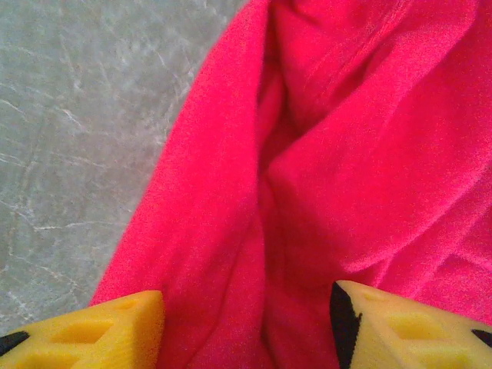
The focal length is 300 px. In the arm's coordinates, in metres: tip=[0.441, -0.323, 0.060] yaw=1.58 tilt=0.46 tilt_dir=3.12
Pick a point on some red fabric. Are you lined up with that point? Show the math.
Red fabric: pixel (327, 157)
Where the gripper would land: (246, 289)
Offset right in the image ≈ 0.028 m
Offset up in the image ≈ 0.043 m
Image right, in the arm's axes = (cos(yaw), sin(yaw)) = (cos(1.58), sin(1.58)) = (-0.009, 1.000)
Image up, in the arm's axes = (-sin(yaw), cos(yaw)) = (-1.000, -0.009)
Move = offset right × image right + offset up × image up = 0.028 × (-0.009, 1.000) + 0.043 × (-1.000, -0.009) = (-0.043, 0.028) m
New position = tip + move = (0.441, -0.323) + (-0.043, 0.028) = (0.398, -0.295) m
Distance to move = √((-0.043)² + 0.028²) = 0.051 m
Lined up (within 0.02 m)? 0.051 ≥ 0.02, so no
